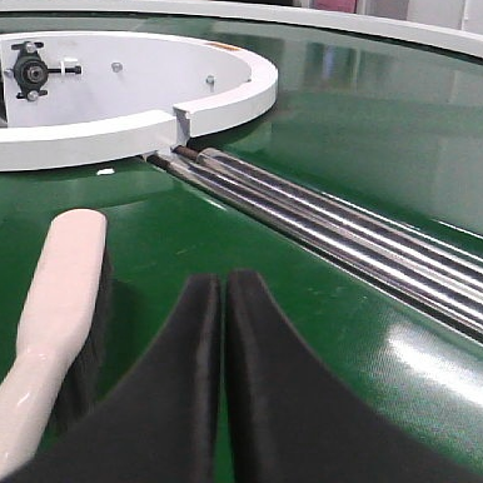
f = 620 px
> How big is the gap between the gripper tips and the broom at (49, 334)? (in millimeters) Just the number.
204
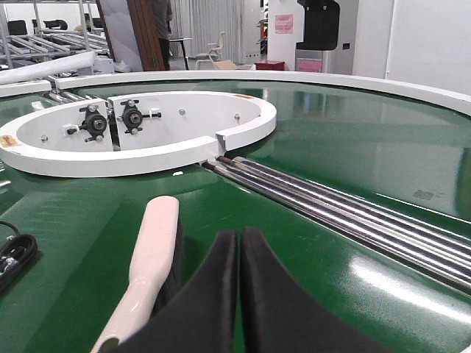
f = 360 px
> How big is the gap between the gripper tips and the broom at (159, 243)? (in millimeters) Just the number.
235
